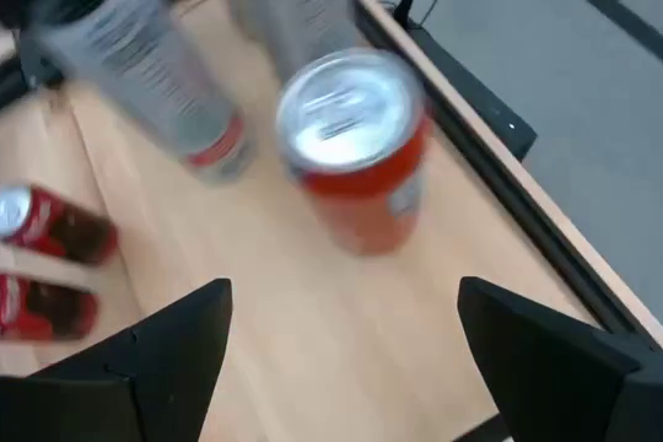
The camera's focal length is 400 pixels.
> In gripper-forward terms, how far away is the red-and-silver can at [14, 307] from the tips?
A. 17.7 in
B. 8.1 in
B
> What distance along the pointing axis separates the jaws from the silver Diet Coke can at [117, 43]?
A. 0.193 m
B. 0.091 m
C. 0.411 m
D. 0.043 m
B
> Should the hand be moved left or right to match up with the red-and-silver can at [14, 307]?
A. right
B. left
B
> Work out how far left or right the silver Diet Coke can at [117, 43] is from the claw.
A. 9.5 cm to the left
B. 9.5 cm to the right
A
